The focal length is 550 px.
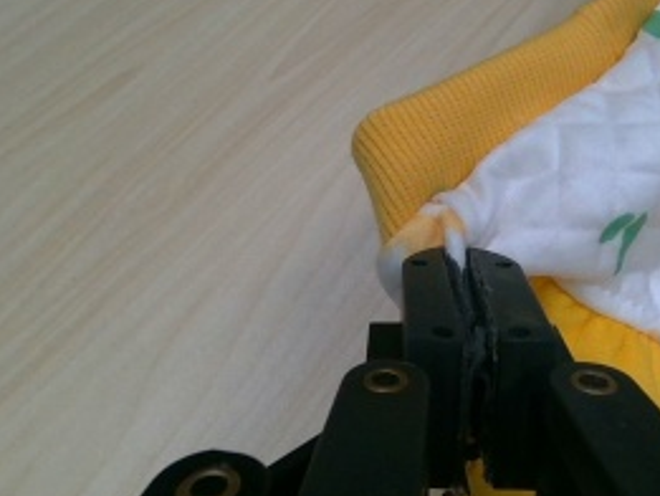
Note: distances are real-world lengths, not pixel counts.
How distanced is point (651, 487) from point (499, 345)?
2.8 centimetres

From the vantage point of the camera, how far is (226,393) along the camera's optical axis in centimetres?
20.1

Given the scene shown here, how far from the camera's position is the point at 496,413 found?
7.5 cm

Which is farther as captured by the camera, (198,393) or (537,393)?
(198,393)

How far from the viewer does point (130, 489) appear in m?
0.19

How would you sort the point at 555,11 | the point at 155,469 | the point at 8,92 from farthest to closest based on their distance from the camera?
1. the point at 8,92
2. the point at 555,11
3. the point at 155,469

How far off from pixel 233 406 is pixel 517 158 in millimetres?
137

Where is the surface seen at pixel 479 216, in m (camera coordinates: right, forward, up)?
(0.030, 0.109, 0.006)

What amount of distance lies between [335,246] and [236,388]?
0.06m

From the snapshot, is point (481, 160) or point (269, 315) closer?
point (481, 160)

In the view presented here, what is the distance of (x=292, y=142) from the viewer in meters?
0.24

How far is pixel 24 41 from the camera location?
295 mm

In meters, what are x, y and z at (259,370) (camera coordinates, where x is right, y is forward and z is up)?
(-0.025, 0.202, -0.044)

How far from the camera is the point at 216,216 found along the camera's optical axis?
233 mm

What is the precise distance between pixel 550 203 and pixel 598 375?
44 millimetres

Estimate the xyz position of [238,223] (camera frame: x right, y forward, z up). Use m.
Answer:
(-0.036, 0.230, 0.009)

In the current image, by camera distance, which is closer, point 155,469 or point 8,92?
point 155,469

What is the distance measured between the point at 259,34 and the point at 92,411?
0.592 ft

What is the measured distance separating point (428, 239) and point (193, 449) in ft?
0.42

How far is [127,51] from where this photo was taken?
281mm

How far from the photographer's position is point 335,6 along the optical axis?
0.27 metres

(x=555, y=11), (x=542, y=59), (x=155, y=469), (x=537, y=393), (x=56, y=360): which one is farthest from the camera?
(x=555, y=11)

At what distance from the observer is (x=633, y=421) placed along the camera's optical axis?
0.190 feet
